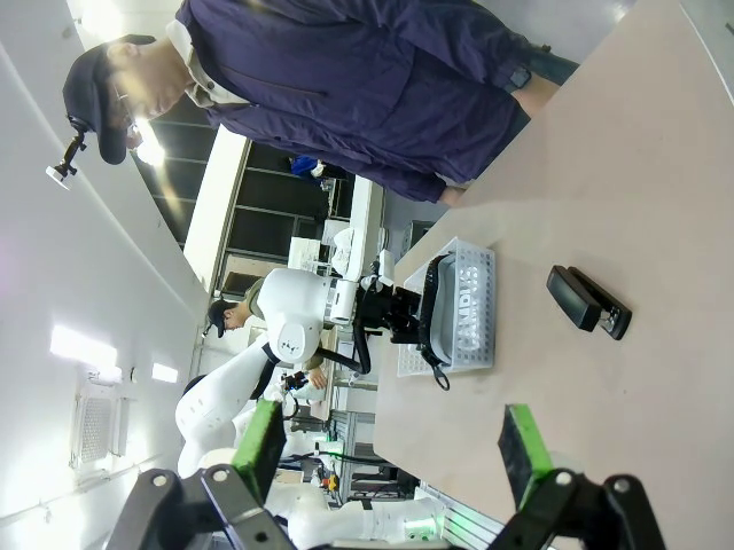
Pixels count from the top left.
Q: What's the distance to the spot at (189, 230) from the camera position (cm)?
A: The camera is 533.7 cm from the spot at (189, 230).
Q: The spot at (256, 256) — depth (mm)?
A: Roughly 5691 mm from the viewpoint.
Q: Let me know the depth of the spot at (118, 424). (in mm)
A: The spot at (118, 424) sits about 2865 mm away.
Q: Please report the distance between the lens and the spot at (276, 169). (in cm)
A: About 568.9 cm.
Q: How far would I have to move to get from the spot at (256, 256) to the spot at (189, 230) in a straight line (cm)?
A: The distance is about 101.2 cm.
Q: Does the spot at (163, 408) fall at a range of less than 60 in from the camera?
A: no
